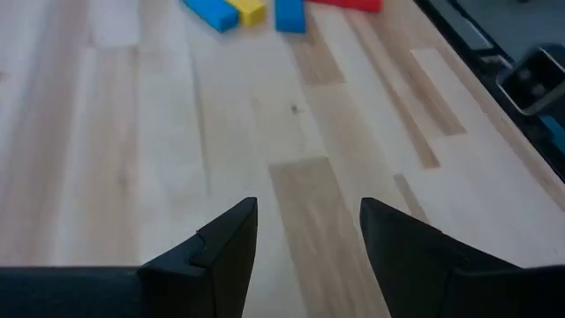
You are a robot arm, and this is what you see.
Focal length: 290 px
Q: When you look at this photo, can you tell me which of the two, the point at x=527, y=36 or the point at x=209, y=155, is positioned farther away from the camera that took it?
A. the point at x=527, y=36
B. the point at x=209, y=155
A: A. the point at x=527, y=36
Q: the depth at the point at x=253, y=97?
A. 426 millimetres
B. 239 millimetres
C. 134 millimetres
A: B. 239 millimetres
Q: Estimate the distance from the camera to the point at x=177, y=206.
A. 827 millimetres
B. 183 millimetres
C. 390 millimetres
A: B. 183 millimetres
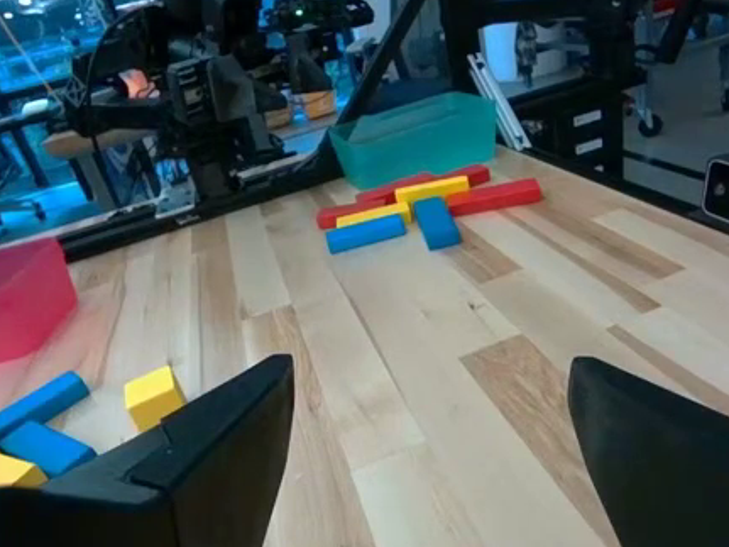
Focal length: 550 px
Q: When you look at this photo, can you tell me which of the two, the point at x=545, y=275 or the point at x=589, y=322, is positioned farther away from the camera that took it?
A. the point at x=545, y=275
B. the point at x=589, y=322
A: A. the point at x=545, y=275
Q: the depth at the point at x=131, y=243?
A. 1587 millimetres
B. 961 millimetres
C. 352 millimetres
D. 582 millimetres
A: D. 582 millimetres
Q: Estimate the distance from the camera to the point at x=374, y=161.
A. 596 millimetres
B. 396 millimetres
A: A. 596 millimetres
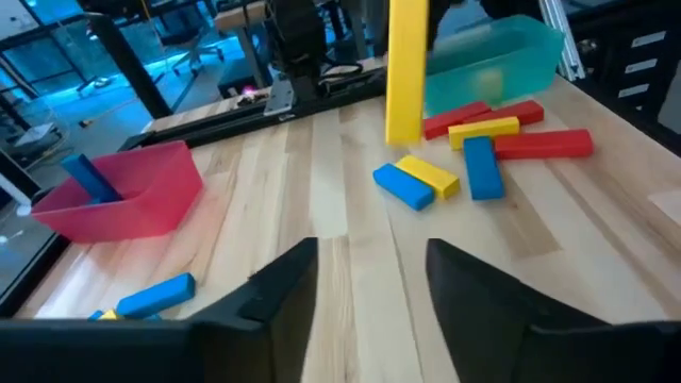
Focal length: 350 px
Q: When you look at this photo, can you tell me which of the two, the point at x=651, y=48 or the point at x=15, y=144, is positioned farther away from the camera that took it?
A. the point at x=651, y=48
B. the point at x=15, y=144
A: B. the point at x=15, y=144
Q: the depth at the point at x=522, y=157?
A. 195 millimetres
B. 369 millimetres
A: B. 369 millimetres
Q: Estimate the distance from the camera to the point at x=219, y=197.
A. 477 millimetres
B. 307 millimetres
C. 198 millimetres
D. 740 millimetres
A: A. 477 millimetres
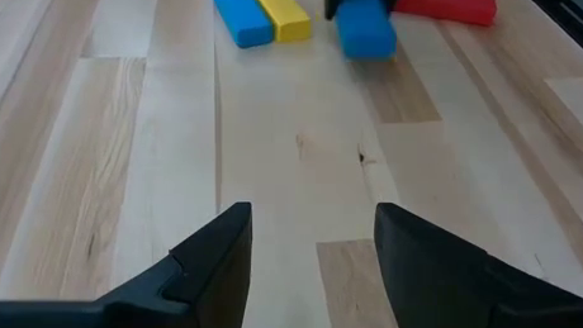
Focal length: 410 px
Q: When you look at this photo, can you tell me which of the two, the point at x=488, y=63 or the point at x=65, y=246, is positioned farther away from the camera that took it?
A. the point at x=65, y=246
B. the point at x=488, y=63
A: B. the point at x=488, y=63
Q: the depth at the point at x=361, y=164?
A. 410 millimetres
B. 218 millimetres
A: B. 218 millimetres
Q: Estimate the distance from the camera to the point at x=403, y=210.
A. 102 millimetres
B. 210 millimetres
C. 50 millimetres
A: A. 102 millimetres
